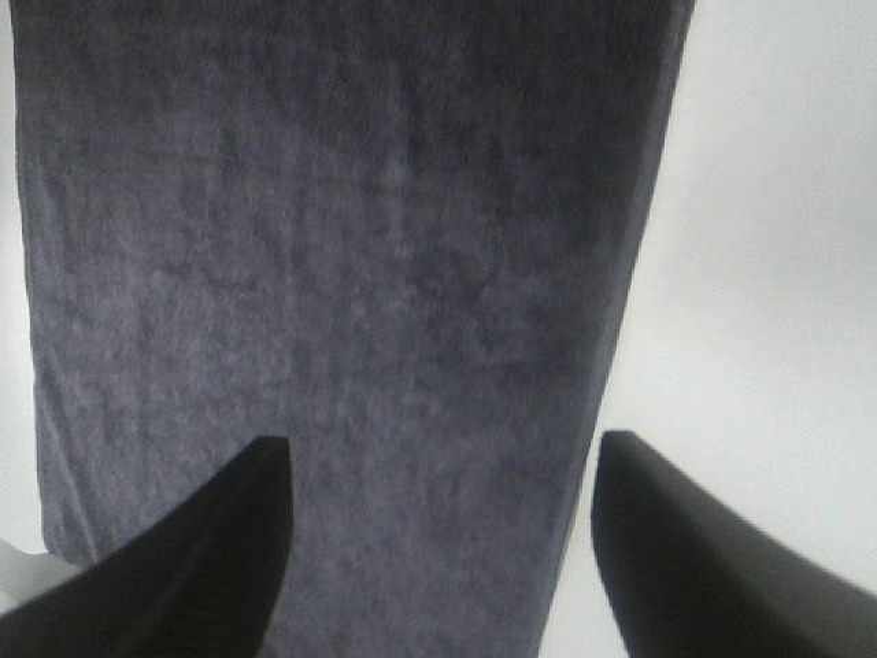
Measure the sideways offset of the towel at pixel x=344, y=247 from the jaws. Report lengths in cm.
left by 3.4
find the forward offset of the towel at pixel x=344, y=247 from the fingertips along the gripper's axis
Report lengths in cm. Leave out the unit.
16.3
